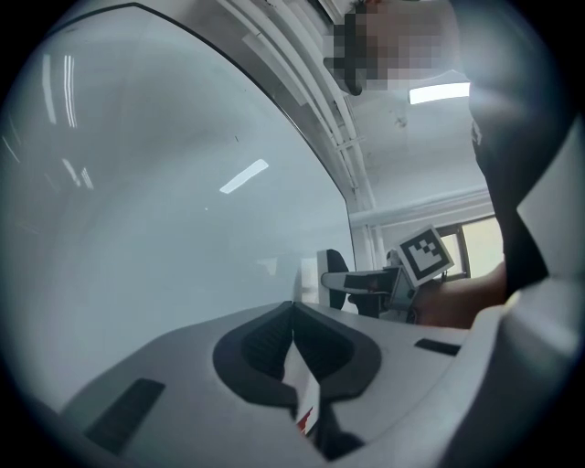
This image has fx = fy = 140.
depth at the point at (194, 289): 108 millimetres
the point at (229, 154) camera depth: 169 millimetres
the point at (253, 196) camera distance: 196 millimetres
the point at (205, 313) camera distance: 109 millimetres
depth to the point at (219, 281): 131 millimetres
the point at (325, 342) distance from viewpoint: 68 millimetres
